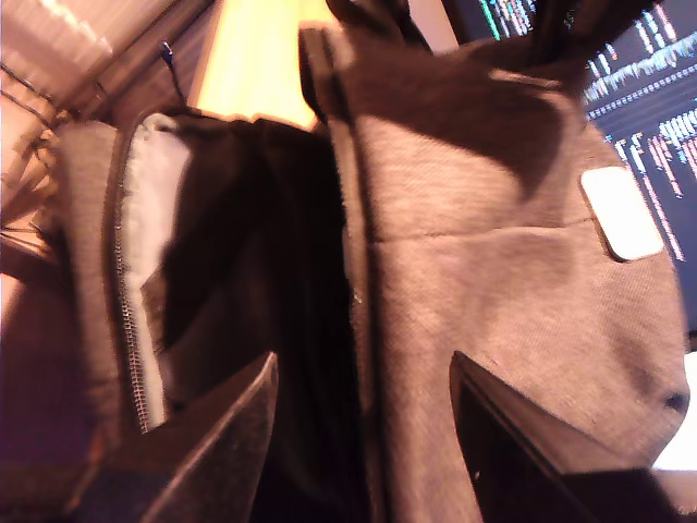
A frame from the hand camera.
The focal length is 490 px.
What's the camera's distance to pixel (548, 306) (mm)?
223 mm.
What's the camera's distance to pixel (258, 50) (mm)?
491 mm.
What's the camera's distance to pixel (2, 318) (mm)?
900 mm.
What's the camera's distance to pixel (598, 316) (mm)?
229 mm.
